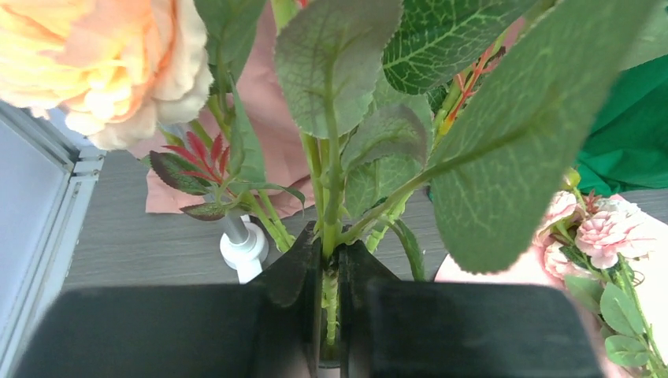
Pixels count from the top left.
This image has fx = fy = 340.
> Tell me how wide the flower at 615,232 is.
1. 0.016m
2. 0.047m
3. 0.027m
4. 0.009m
2.
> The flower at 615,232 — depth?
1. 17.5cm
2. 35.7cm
2.
